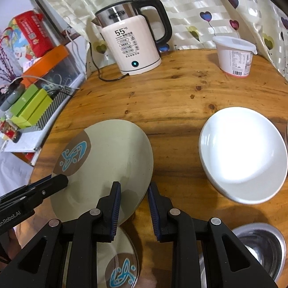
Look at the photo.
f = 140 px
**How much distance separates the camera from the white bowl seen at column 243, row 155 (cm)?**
13.3 centimeters.

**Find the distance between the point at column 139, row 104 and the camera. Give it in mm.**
287 millimeters.

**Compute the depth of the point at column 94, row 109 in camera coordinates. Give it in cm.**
33.6 centimeters.

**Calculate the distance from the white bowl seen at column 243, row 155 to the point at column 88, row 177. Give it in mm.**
193 millimeters.

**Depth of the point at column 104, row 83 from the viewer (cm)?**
41.5 centimeters.

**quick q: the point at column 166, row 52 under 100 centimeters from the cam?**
Yes.

